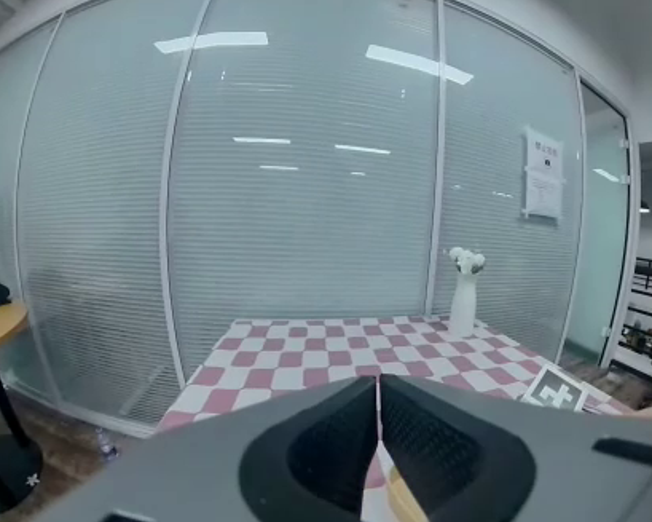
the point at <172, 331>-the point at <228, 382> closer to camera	the point at <228, 382>
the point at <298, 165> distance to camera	87.4 cm
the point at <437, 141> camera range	86.8 cm
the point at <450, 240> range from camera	94.5 cm
